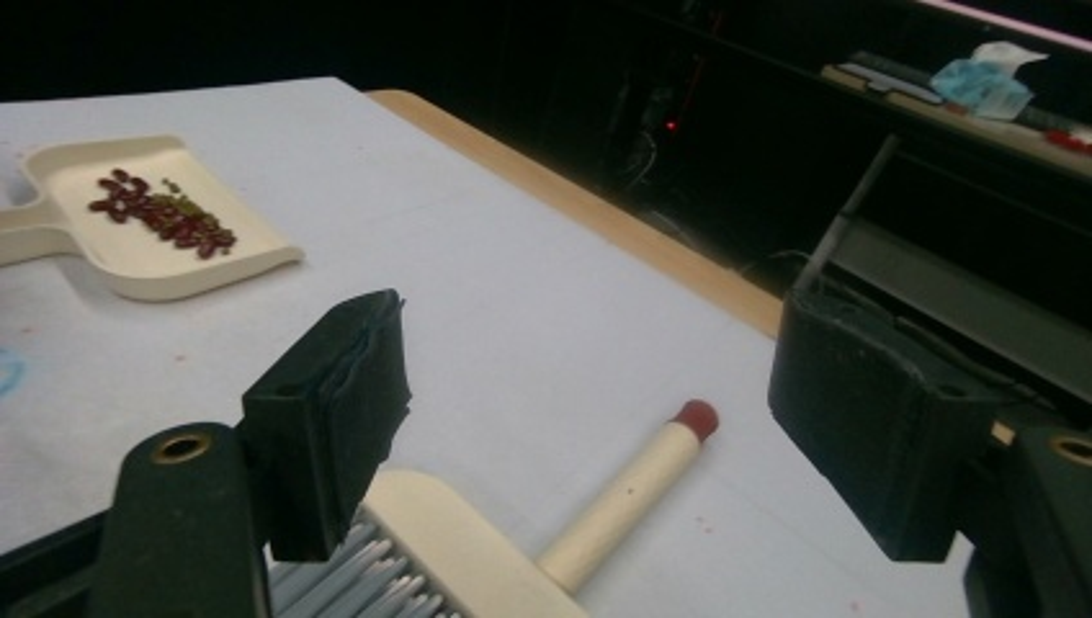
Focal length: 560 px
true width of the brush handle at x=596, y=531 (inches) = 0.8
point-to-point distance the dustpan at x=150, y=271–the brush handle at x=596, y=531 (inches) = 11.4
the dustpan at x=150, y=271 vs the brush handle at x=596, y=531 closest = brush handle
